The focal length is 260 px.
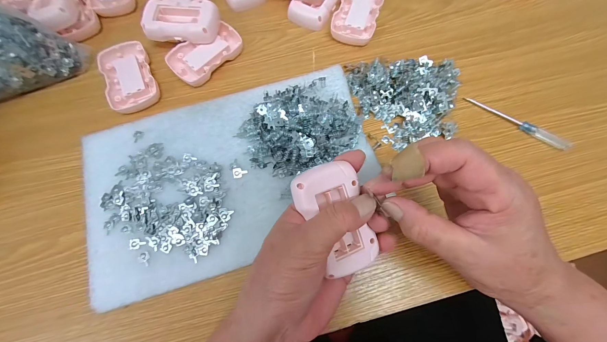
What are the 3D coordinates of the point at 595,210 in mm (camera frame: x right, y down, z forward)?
(312, 42, 274)

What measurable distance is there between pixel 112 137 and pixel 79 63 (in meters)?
0.12

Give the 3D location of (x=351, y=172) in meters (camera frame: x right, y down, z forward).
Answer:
(0.037, 0.001, 0.199)

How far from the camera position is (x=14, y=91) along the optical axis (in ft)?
1.00

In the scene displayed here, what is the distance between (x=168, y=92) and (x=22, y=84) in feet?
0.54

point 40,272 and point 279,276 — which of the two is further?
point 40,272

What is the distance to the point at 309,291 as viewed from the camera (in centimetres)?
16.5

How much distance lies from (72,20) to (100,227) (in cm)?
26.3

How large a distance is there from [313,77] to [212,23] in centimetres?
14.0

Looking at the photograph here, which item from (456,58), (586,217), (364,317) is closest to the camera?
(364,317)

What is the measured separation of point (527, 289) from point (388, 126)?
19.1cm

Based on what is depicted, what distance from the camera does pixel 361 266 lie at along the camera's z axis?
0.20 m

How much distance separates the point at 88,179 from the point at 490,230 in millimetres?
364

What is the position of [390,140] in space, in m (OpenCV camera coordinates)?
(0.099, -0.034, 0.293)

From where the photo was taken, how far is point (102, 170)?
27.7 centimetres

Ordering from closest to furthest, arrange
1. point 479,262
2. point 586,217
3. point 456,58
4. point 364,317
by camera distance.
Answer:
point 479,262
point 364,317
point 586,217
point 456,58

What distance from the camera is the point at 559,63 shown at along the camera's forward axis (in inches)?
12.69

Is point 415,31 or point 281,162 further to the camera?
point 415,31

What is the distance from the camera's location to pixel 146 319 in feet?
0.80

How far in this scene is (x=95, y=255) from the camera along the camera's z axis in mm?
252

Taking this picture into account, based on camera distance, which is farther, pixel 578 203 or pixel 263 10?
pixel 263 10

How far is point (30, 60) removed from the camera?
0.937ft

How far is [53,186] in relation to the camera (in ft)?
0.98
